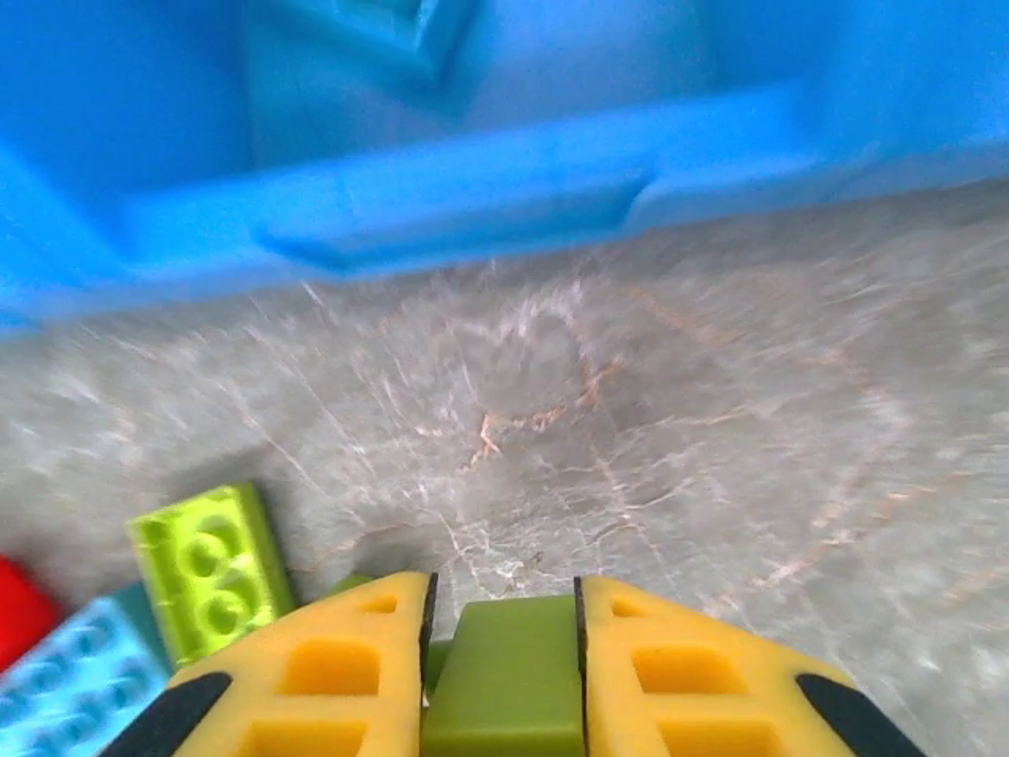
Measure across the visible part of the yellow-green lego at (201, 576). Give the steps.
True size: about 3.4 cm
Edge pixels: (150, 594), (276, 551)
Apparent size = sqrt((276 - 150)^2 + (594 - 551)^2) = 133 px
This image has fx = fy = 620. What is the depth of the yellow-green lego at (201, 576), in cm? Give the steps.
Depth = focal length * true size / apparent size = 620 * 3.4 / 133 = 15.8 cm
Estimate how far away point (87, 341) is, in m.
0.18
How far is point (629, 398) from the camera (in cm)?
16.2
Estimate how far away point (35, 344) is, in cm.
18.5
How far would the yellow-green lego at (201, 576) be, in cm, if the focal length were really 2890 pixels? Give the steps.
Depth = focal length * true size / apparent size = 2890 * 3.4 / 133 = 73.9 cm
